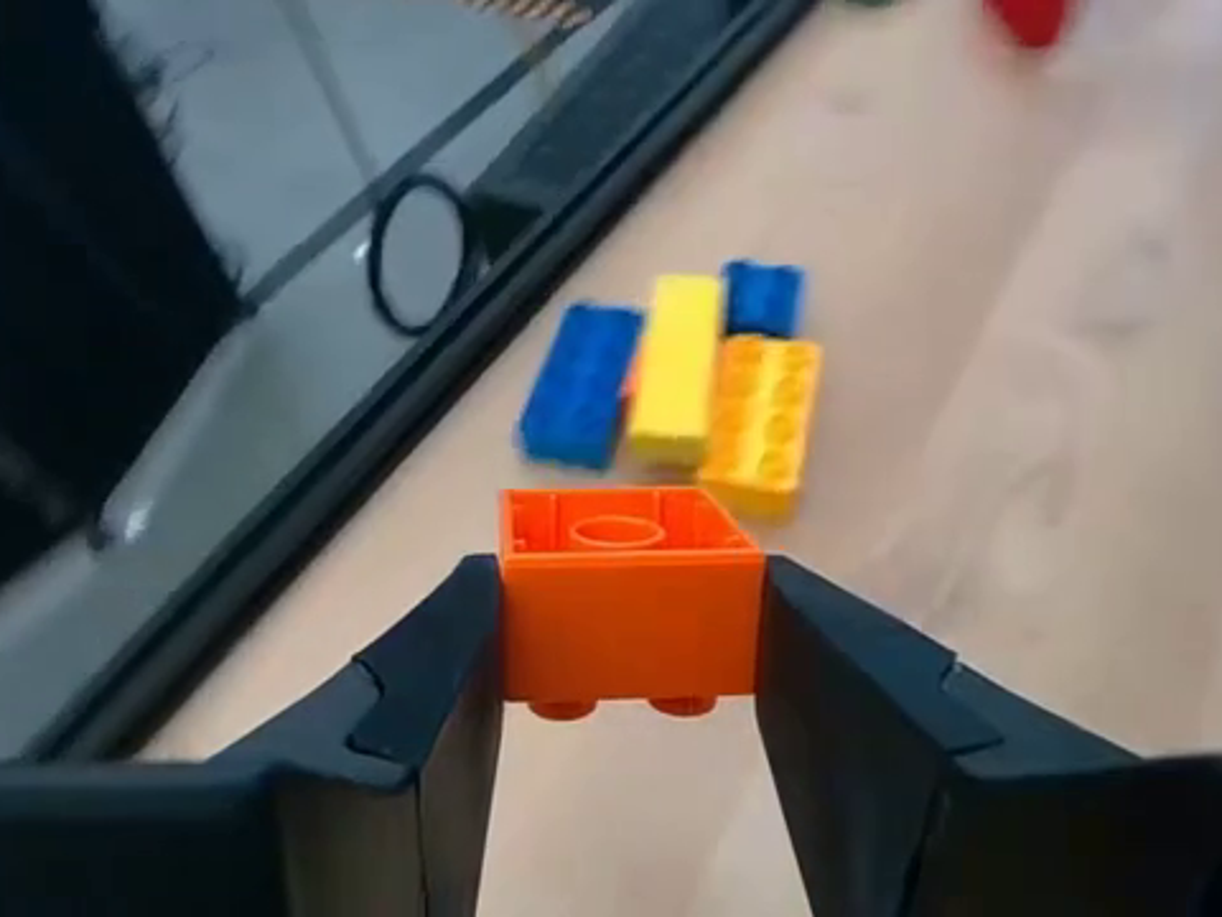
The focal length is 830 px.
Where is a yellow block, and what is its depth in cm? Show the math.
Position in the image: (668, 429)
Opposite edges: (637, 364), (713, 373)
Size in pixels = √((713 − 637)² + (373 − 364)²) = 77 px
Actual size ≈ 2.5 cm
Distance from the camera = focal length × actual size ÷ size in pixels = 830 × 2.5 ÷ 77 = 26.9 cm
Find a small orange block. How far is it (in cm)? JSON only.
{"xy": [632, 564], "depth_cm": 10.0}
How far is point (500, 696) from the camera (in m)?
0.097
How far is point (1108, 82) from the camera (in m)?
0.391
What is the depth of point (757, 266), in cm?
31.8
